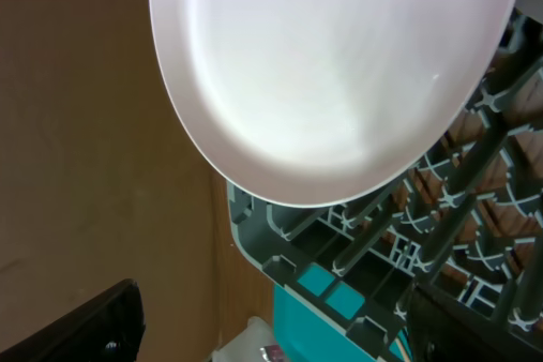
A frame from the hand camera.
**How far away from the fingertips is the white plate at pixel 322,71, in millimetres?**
roughly 112 mm

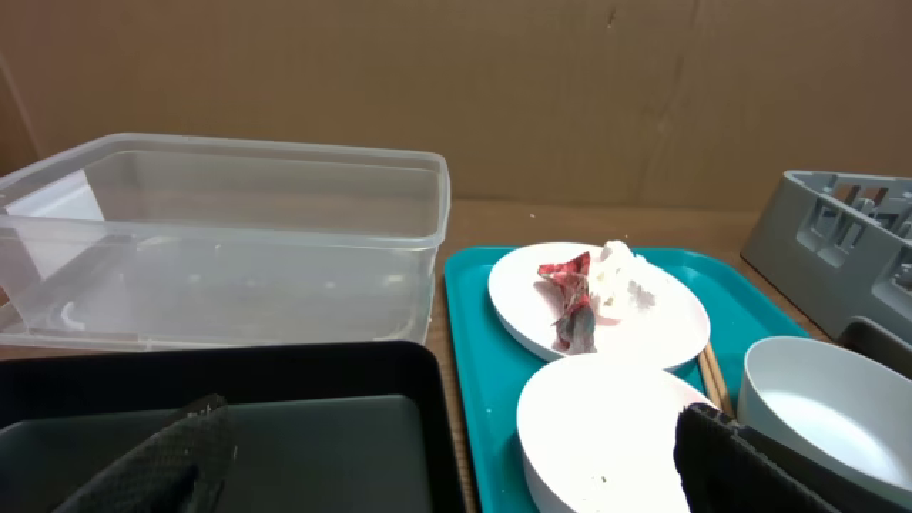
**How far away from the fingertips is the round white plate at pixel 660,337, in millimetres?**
roughly 342 mm

